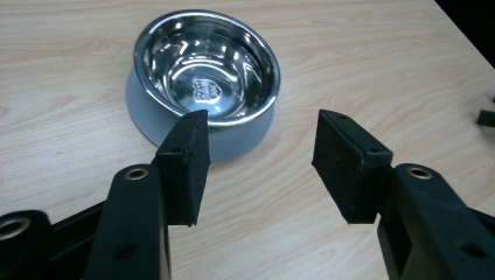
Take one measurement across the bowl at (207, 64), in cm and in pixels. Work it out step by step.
Physical span ≈ 13.1 cm
Edge pixels: (134, 52), (272, 109)
Span in the image = sqrt((272 - 134)^2 + (109 - 52)^2) = 149 px
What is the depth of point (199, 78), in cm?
28.3
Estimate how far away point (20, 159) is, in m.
0.204
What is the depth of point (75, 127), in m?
0.227
